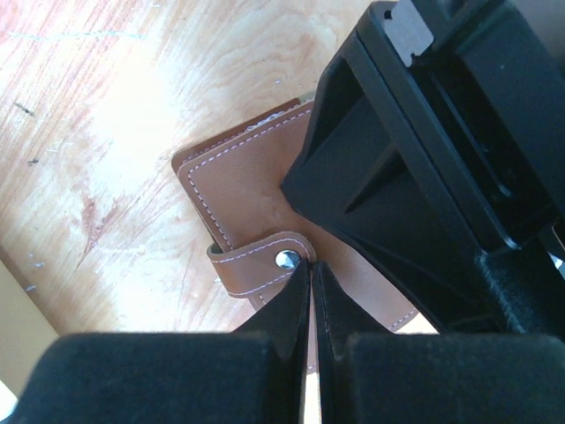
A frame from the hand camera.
Which is closer to the camera if you compare pixel (290,155) and pixel (526,218)? Tell me briefly. Pixel (290,155) and pixel (526,218) differ in depth, and the closer of them is pixel (526,218).
Which is closer to the camera if you compare pixel (436,286) and pixel (327,251)? Tell me briefly. Pixel (436,286) and pixel (327,251) differ in depth, and the closer of them is pixel (436,286).
From the camera, how far is pixel (49,175) (metres)? Tell me briefly. The distance from the camera to pixel (49,175) is 0.150 meters.
Compute the norm of the vector from pixel (290,155) to pixel (436,286). Report lengths in metres. Tell me briefly. Measured point to point, pixel (290,155) and pixel (436,286) are 0.080 meters apart.
Tell me the distance between pixel (39,333) and pixel (526,218). Report lengths in metres. Tell me briefly. distance from pixel (39,333) to pixel (526,218) is roughly 0.165 meters
In the actual world, pixel (49,175) is how far from pixel (161,196) (metres)? Tell me briefly. Going straight from pixel (49,175) to pixel (161,196) covers 0.040 meters.
Tell me how far into the scene pixel (39,333) sits, measured from the camera. Report lengths in metres. Tell me briefly. The depth of pixel (39,333) is 0.149 meters.
